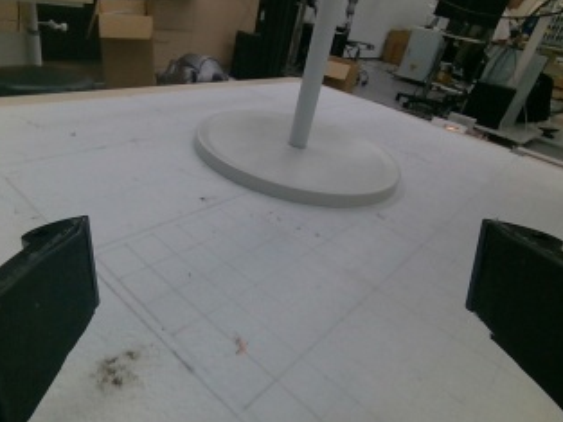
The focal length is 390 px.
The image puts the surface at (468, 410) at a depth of 0.18 m.
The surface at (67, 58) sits 2.08 m from the camera.
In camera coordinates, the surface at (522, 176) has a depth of 0.52 m.
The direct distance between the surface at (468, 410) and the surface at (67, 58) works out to 2.48 m.
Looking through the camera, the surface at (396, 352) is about 0.20 m away.
